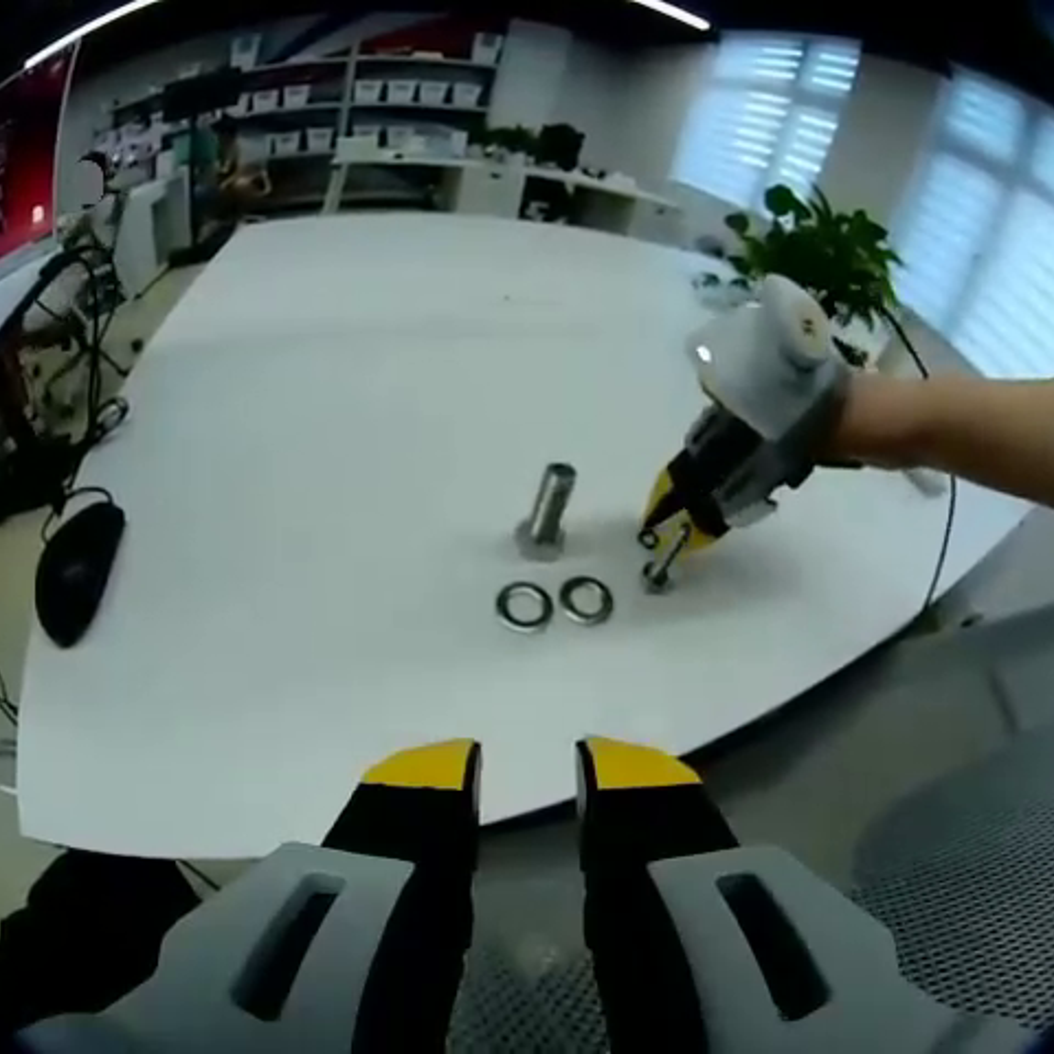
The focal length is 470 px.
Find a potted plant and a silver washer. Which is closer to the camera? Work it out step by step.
Potted plant: pixel (831, 251), depth ≈ 65.9 cm
Silver washer: pixel (514, 591), depth ≈ 29.6 cm
Depths: 29.6 < 65.9
Closer to the camera: silver washer
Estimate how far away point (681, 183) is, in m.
3.051
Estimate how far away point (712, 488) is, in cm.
31.0
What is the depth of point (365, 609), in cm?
26.9
